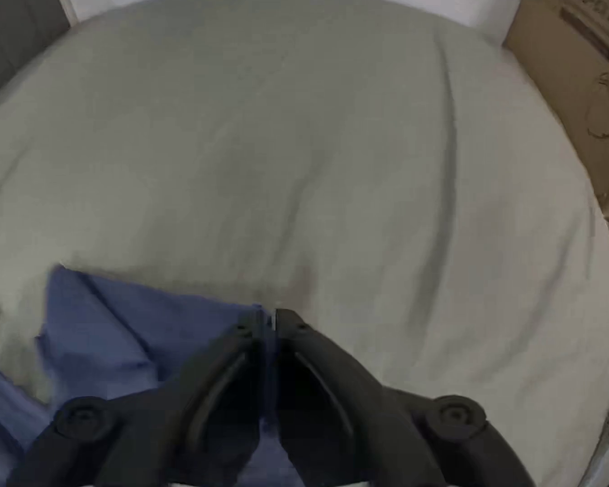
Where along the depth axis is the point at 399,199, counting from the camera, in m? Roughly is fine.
0.20 metres
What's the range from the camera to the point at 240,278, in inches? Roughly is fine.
7 inches
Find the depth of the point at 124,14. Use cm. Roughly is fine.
42 centimetres
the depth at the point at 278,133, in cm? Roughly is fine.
22 centimetres
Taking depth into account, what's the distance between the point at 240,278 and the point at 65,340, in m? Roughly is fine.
0.15 metres
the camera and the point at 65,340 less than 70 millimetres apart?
no
